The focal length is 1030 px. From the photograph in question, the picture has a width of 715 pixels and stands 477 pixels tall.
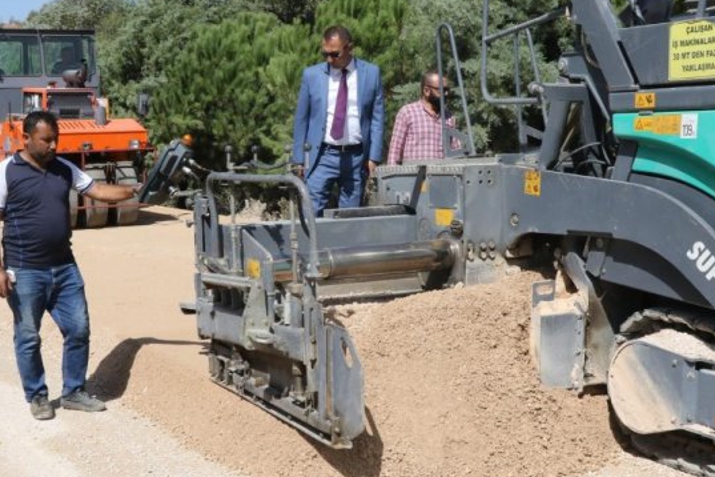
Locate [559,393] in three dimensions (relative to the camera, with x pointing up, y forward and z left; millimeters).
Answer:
(-761, 5039, -993)

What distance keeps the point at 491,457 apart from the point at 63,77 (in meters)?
13.3

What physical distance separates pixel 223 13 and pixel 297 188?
16.8 m

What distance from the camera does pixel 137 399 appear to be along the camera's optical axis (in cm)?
612

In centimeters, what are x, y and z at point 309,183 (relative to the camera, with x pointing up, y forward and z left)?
(37, 682, 32)

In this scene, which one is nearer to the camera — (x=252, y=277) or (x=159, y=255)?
(x=252, y=277)

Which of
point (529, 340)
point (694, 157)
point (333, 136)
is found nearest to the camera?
point (694, 157)

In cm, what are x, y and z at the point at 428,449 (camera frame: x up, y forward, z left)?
(-97, 472, -33)

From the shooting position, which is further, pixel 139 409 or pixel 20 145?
pixel 20 145

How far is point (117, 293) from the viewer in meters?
9.21

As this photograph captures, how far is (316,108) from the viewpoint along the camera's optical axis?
6745 mm

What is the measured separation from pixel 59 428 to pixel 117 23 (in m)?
23.4

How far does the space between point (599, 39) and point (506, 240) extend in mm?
1185

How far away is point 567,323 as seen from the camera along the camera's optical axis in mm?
4996

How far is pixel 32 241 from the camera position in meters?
5.80

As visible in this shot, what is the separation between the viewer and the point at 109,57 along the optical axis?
20.3 meters

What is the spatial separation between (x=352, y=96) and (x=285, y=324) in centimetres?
227

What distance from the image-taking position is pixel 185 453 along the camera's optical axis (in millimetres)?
5194

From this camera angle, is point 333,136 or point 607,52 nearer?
point 607,52

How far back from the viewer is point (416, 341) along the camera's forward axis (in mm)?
5097

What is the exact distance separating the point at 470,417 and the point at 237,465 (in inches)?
45.3

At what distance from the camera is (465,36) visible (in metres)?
11.4

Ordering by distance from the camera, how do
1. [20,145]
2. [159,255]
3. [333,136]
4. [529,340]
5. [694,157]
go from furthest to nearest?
[20,145]
[159,255]
[333,136]
[529,340]
[694,157]
